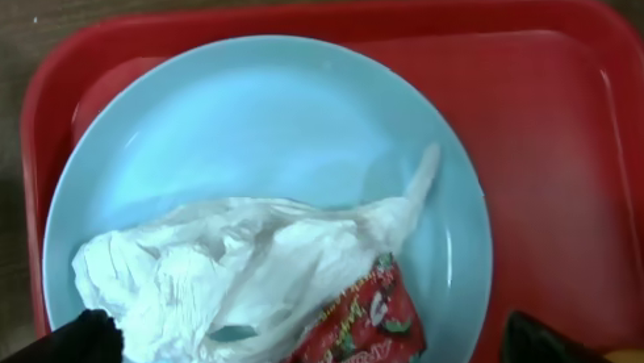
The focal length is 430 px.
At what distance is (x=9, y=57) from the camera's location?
0.188 meters

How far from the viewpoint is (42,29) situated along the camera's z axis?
19.2 centimetres

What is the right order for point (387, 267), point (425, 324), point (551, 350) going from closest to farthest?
1. point (551, 350)
2. point (387, 267)
3. point (425, 324)

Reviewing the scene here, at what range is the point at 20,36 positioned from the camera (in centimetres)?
19.0

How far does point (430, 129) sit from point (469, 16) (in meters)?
0.068

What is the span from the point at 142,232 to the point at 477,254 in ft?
0.475

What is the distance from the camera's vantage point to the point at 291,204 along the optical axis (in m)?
0.191

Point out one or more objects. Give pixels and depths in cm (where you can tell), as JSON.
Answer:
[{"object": "red shiny wrapper", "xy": [350, 345], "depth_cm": 16.3}, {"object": "crumpled white napkin", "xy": [205, 286]}]

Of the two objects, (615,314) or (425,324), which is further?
(615,314)

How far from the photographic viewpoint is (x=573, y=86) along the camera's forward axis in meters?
0.230

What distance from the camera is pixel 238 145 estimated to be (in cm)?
19.3

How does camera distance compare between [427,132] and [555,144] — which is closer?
[427,132]

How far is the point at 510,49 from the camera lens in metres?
0.226

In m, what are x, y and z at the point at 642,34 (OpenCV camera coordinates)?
(0.179, -0.082, 0.241)

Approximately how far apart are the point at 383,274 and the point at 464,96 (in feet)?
0.345

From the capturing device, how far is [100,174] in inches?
7.04

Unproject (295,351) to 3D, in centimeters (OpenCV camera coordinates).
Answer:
(-1.0, 6.5, 16.3)

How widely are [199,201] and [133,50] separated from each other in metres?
0.075
